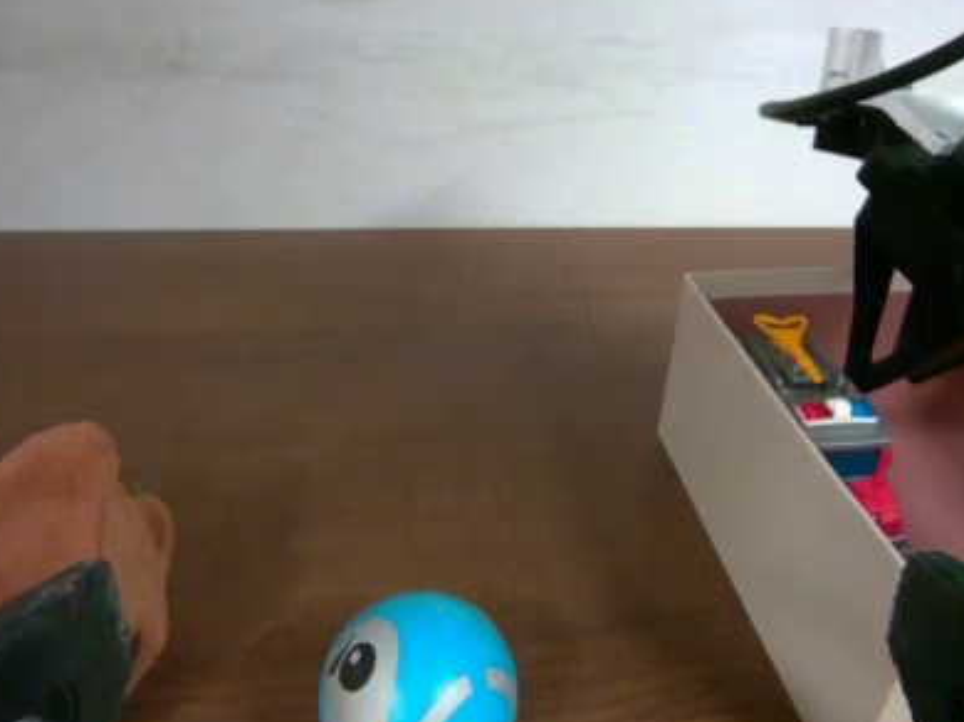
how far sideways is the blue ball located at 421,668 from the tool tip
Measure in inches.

Around 1.0 in left.

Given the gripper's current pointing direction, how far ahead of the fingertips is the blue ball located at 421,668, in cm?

That'd be 8.5 cm.

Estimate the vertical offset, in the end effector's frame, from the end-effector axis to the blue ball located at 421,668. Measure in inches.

Move the gripper 4.4 in down.

